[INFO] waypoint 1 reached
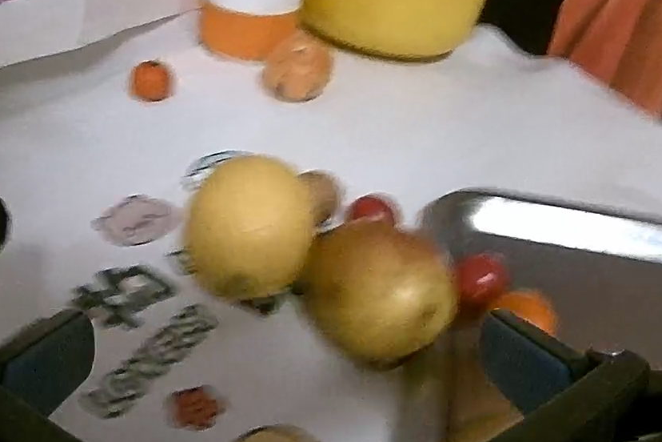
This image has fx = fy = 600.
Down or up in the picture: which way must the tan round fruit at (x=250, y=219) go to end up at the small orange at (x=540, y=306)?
Down
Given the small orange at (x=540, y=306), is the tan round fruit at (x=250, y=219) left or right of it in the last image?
Left
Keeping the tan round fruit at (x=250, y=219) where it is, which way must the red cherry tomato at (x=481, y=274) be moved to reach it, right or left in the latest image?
Left
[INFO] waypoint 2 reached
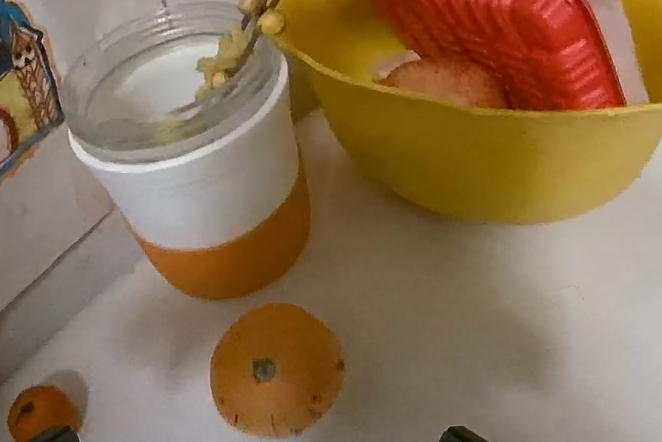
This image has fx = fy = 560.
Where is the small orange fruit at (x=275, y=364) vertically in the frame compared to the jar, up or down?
Down
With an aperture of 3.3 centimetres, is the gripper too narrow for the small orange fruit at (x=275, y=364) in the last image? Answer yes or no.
Yes
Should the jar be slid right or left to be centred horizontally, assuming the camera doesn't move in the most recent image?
Right
